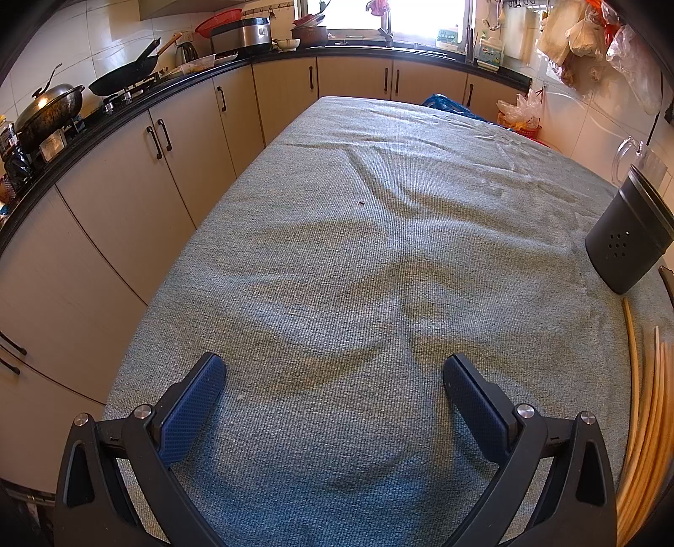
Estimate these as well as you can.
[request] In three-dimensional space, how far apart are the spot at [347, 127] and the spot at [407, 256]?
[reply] Just about 21.1cm.
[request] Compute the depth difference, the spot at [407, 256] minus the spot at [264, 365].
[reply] The spot at [407, 256] is 3.9cm farther back.
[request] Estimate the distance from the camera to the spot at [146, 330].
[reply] Around 11.3cm.
